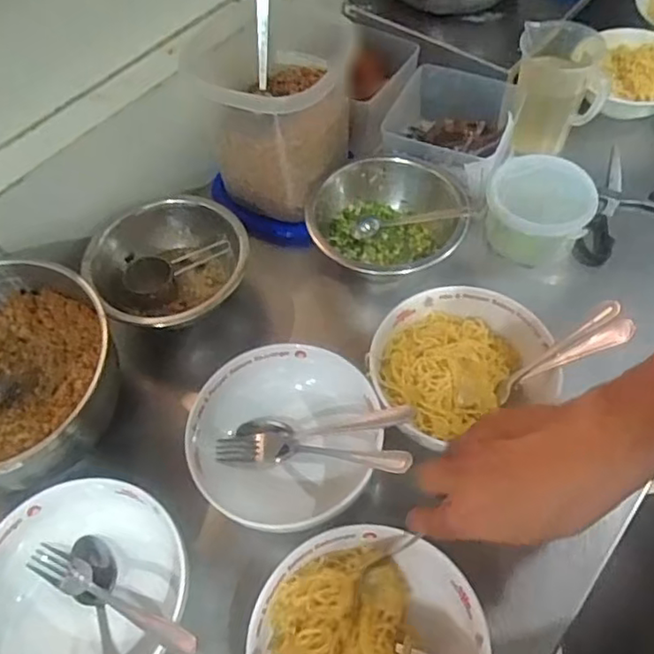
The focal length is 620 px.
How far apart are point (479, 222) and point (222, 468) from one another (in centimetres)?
42.0

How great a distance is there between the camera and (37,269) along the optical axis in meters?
0.59

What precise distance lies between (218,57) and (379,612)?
612 mm

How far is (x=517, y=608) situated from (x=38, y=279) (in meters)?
0.53

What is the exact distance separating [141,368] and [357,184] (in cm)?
32.6

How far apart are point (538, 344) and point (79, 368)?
42.4cm

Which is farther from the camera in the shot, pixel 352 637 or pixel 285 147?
pixel 285 147

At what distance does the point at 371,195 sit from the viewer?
0.74 m

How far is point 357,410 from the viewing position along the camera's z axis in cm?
58.4

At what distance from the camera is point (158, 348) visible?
2.256ft

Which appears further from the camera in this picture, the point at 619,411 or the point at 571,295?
the point at 571,295

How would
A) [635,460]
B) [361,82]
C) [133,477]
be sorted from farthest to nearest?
[361,82] > [133,477] > [635,460]

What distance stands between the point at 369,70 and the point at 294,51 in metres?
0.12

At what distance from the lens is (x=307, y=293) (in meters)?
0.71

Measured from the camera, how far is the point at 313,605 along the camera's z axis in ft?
1.53

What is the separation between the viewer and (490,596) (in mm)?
519

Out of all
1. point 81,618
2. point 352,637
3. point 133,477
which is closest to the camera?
point 352,637

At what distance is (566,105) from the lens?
0.74 meters

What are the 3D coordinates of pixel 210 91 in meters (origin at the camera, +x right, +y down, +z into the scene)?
(-0.114, -0.232, 0.606)

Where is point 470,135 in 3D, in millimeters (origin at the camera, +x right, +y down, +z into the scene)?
(169, -225, 724)

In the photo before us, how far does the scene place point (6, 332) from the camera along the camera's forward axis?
24.54 inches

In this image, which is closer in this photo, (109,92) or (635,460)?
(635,460)

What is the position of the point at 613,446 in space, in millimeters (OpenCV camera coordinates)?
(152, 63, 326)
